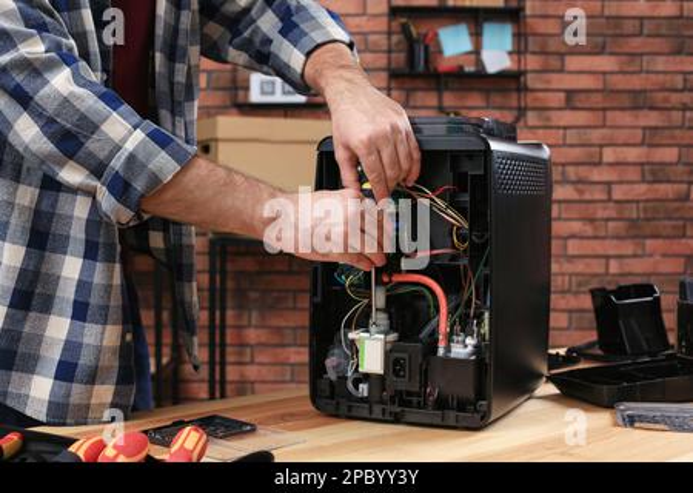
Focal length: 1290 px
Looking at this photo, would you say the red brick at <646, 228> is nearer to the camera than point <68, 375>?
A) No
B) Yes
A) No
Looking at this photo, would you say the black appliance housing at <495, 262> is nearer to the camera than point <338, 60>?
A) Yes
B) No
A) Yes
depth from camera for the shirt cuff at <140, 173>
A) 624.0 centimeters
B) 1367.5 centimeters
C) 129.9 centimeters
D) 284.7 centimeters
C) 129.9 centimeters
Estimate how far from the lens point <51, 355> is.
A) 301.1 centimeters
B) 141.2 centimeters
B) 141.2 centimeters
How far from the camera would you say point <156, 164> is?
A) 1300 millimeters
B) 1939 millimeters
A) 1300 millimeters
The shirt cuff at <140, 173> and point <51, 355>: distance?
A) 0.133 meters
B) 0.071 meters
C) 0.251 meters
C) 0.251 meters
